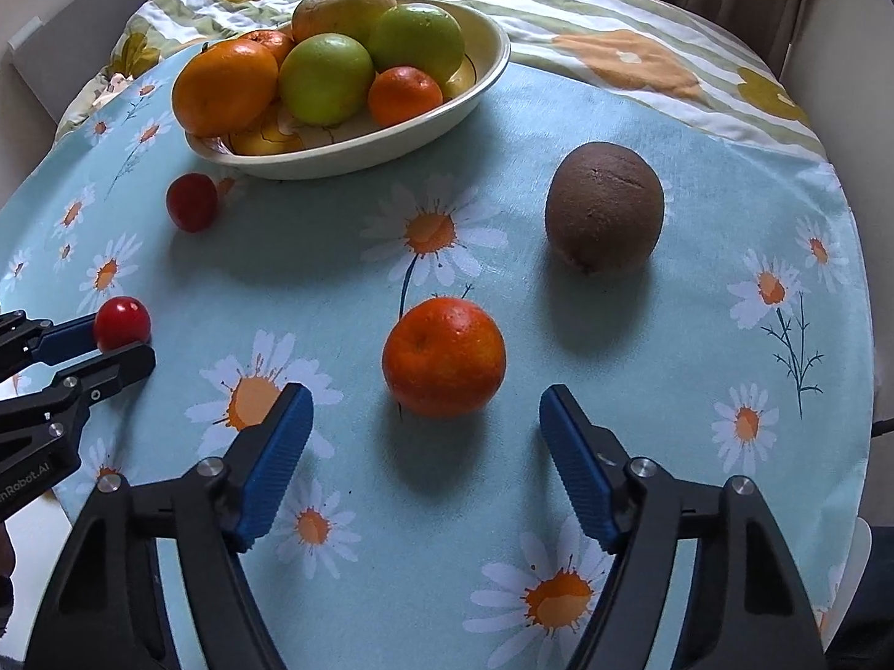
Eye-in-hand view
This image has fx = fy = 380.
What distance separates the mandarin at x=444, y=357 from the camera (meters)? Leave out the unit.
0.105
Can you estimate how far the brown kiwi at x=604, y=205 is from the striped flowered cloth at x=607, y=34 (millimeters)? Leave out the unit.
731
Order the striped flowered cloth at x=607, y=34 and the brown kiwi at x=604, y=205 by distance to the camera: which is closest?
brown kiwi
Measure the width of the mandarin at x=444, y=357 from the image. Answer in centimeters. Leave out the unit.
3.7
